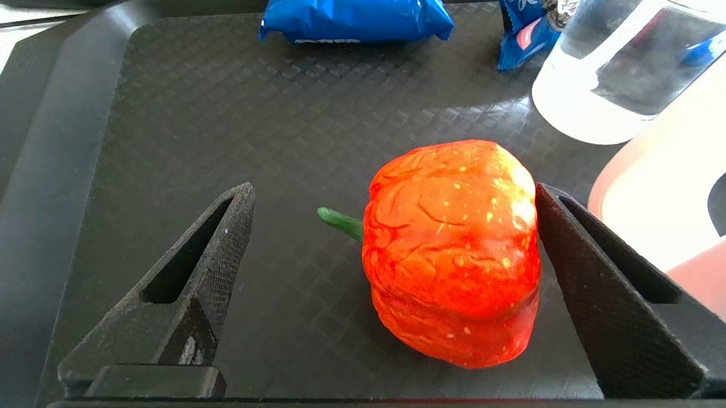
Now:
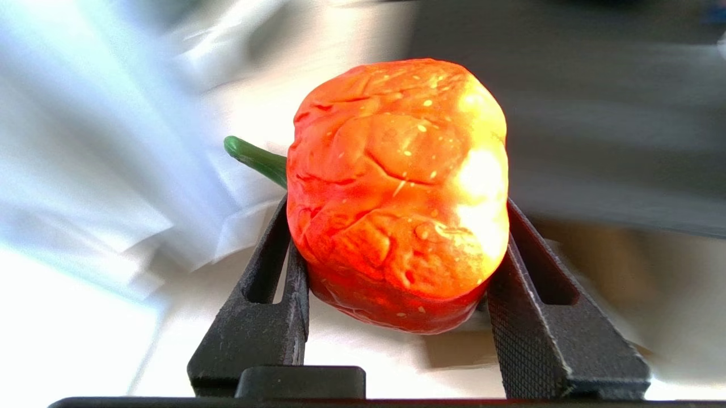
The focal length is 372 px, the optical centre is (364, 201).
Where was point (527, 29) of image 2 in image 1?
[181, 126]
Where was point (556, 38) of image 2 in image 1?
[228, 132]
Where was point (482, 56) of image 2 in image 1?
[101, 195]
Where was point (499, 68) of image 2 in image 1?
[130, 213]
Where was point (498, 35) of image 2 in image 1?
[133, 146]
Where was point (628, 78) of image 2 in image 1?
[334, 183]
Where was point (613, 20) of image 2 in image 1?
[309, 86]
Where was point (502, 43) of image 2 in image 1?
[137, 162]
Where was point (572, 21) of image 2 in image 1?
[251, 99]
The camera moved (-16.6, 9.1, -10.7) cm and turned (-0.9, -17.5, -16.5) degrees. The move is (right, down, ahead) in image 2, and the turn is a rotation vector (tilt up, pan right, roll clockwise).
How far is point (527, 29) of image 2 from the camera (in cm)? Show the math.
In image 1: (181, 126)
Lens distortion: small
Without the rotation = (181, 126) rotated by (0.9, 17.5, 16.5) degrees = (332, 97)
Shift in x = 332 − 527 = -195 px
Pixels from centre = 332 − 364 = -32 px
Depth = (focal length × move right − pixels from centre × move ahead) / shift = (372 × (-16.6) − (-32) × (-10.7)) / (-195) = (-6175.2 − 342.4) / (-195) = -6517.6 / (-195) = 33.4 cm
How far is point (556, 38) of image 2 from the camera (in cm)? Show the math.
In image 1: (228, 132)
Lens distortion: small
Without the rotation = (228, 132) rotated by (0.9, 17.5, 16.5) degrees = (370, 111)
Shift in x = 370 − 556 = -186 px
Pixels from centre = 370 − 364 = 6 px
Depth = (focal length × move right − pixels from centre × move ahead) / shift = (372 × (-16.6) − 6 × (-10.7)) / (-186) = (-6175.2 − (-64.2)) / (-186) = -6111 / (-186) = 32.9 cm
